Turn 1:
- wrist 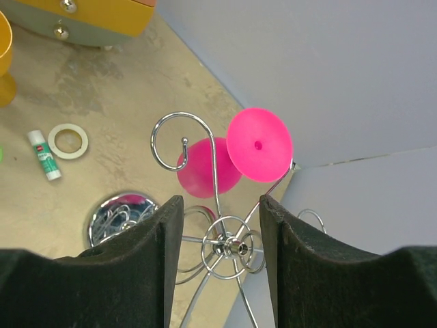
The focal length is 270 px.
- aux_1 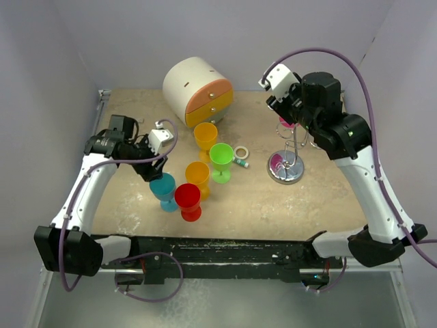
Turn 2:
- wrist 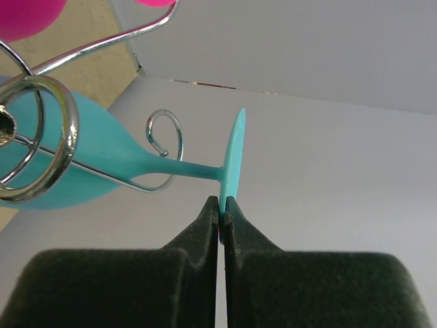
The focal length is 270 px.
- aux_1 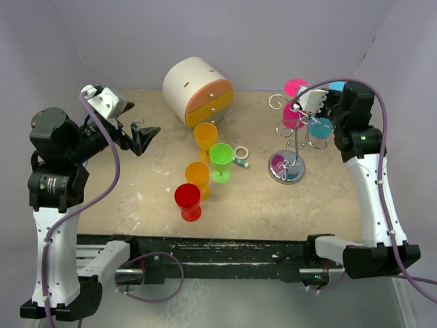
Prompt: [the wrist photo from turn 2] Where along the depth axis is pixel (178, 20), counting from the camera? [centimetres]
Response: Around 52 cm

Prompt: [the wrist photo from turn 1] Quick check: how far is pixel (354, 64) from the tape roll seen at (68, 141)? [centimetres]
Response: Around 55 cm

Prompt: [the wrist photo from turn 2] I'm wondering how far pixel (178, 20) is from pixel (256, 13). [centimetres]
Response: Around 16 cm

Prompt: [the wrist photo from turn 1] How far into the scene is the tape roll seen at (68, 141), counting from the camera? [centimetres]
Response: Around 46 cm

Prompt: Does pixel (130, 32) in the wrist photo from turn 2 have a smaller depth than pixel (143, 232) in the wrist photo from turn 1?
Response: No

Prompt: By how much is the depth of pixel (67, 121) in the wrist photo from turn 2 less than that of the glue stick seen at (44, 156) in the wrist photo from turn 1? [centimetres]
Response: 36 cm

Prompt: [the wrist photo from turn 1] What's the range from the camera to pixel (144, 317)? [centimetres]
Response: Around 8 cm

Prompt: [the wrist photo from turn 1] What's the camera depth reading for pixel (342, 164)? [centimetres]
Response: Around 73 cm

